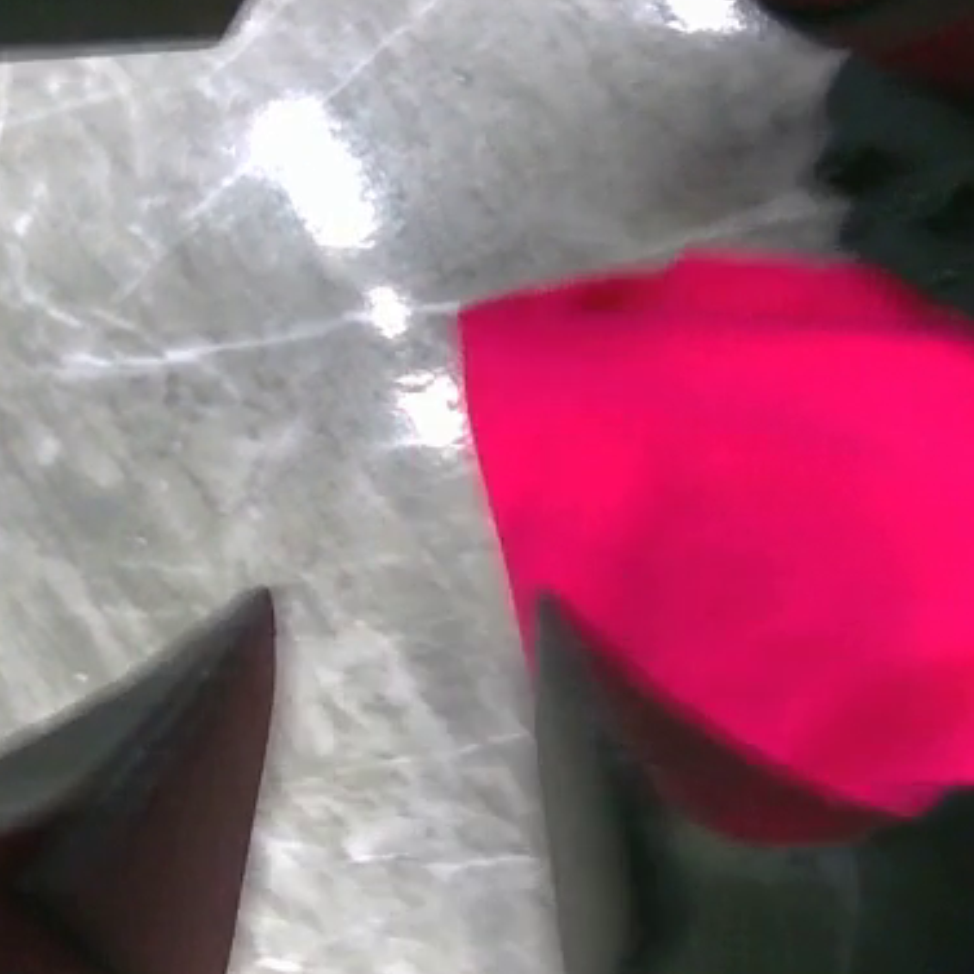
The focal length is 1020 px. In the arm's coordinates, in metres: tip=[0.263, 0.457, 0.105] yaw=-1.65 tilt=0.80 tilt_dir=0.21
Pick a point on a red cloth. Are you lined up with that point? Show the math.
Red cloth: at (890, 567)
Spot straight below the gripper: (525, 530)
Offset right in the image ≈ 0.074 m
Offset up in the image ≈ -0.001 m
Image right, in the arm's axes = (cos(yaw), sin(yaw)) = (cos(-1.65), sin(-1.65)) = (-0.079, -0.997)
Image up, in the arm's axes = (-sin(yaw), cos(yaw)) = (0.997, -0.079)
Move = offset right * image right + offset up * image up = 0.074 * (-0.079, -0.997) + (-0.001) * (0.997, -0.079) = (-0.007, -0.074) m
Goal = tip + move = (0.263, 0.457) + (-0.007, -0.074) = (0.256, 0.383) m
Distance to move = sqrt((-0.007)^2 + (-0.074)^2) = 0.074 m
Lined up (within 0.02 m)? 0.074 >= 0.02, so no
